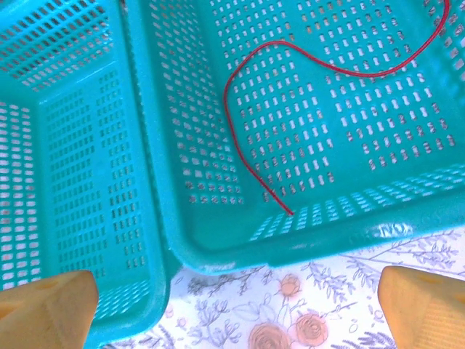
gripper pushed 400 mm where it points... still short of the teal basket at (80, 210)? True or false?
False.
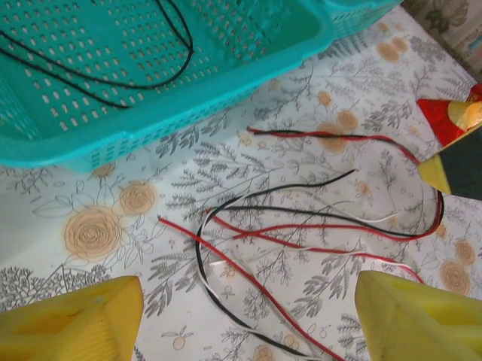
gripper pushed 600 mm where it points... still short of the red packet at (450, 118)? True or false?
False.
